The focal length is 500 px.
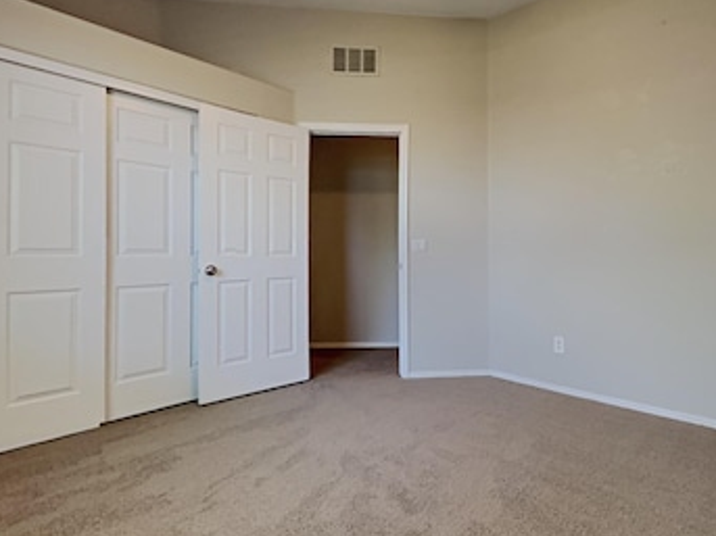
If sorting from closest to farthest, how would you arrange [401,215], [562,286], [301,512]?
[301,512] → [562,286] → [401,215]

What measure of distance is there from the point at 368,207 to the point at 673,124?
3483mm

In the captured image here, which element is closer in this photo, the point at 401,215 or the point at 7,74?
the point at 7,74

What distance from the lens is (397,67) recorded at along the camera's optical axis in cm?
387

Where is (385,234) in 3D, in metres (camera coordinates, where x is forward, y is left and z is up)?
(5.63, -0.39, 0.40)

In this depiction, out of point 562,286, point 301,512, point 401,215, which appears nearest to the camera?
point 301,512

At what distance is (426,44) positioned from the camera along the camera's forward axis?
3846mm

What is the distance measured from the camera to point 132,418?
10.9ft

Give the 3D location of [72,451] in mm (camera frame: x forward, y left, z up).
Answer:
(2842, 1346, -893)

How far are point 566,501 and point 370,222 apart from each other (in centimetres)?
408

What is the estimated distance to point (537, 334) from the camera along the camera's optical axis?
3534mm

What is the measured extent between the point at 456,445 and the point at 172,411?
6.00ft

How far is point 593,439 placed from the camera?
2502 mm

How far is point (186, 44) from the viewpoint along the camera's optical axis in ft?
12.9

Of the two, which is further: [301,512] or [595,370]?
[595,370]

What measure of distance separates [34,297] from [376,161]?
11.5ft

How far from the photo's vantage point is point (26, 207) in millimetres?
2927

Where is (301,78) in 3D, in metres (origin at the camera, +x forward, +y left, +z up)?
(3.92, 0.37, 1.48)

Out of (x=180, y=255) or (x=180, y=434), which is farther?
(x=180, y=255)

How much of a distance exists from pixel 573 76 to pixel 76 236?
3.24 metres

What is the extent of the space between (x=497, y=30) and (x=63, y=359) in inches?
143

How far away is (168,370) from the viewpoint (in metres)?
3.49

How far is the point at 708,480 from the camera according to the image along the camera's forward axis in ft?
6.38
